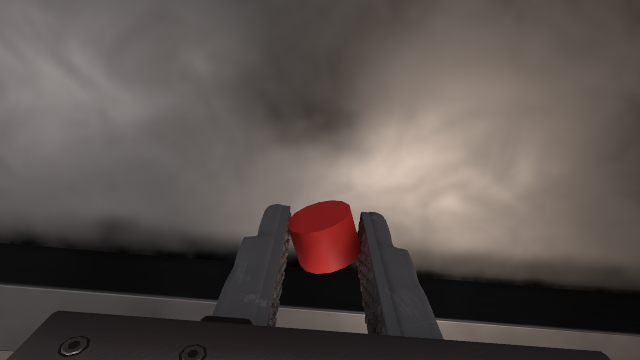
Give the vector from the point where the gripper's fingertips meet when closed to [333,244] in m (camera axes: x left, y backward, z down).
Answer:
(-0.003, 0.026, 0.003)

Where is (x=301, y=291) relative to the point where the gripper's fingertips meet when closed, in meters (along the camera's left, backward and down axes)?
(0.013, -0.056, 0.045)

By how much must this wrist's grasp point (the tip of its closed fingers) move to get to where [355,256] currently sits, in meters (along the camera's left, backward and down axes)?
(-0.012, 0.019, 0.008)

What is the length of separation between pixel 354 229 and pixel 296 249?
0.079 feet

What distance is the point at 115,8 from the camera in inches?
7.46

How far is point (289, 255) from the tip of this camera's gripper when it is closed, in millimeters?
85

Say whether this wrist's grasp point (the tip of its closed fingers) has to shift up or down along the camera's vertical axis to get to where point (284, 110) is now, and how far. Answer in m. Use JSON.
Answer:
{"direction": "up", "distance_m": 0.060}

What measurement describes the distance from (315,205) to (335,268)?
0.029 m

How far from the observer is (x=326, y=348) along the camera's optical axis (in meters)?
0.069

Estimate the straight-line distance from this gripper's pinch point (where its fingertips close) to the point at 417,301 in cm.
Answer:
6.5

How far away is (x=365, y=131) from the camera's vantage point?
0.210 m

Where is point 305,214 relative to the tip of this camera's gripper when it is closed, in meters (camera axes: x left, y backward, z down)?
(0.008, 0.012, -0.007)

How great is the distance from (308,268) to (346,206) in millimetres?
28

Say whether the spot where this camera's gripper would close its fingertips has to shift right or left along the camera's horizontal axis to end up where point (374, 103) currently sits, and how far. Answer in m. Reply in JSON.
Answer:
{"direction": "right", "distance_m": 0.028}

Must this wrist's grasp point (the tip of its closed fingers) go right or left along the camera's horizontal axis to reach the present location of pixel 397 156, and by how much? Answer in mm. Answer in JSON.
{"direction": "right", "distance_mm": 43}

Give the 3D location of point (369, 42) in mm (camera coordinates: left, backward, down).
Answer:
(-26, -194, -72)

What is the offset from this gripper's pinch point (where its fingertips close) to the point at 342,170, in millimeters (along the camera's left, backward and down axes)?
(-12, -56, -27)

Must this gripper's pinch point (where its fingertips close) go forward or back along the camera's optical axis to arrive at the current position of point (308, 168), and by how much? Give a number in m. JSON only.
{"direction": "forward", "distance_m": 0.056}

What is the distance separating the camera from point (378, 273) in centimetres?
11.7

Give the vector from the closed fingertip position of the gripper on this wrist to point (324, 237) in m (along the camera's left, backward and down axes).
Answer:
(0.000, 0.028, 0.000)
